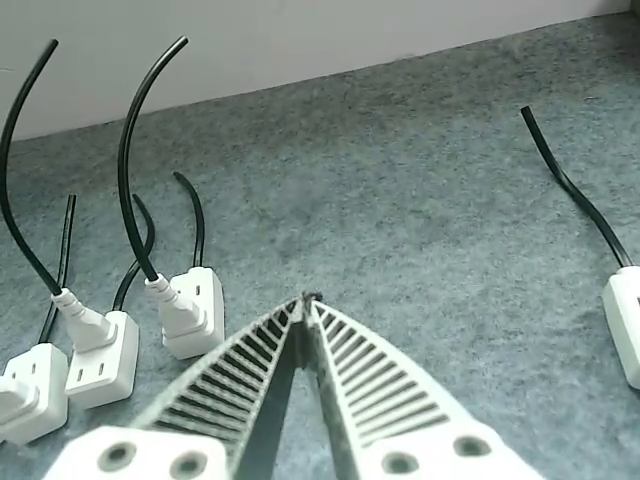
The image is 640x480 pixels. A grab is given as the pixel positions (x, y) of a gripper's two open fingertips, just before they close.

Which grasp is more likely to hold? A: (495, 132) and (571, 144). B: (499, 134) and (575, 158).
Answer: A

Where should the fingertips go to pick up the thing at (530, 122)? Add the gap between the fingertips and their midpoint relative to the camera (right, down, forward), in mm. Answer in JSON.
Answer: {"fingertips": [[519, 156], [560, 143]], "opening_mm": 28, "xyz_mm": [143, -58, 293]}

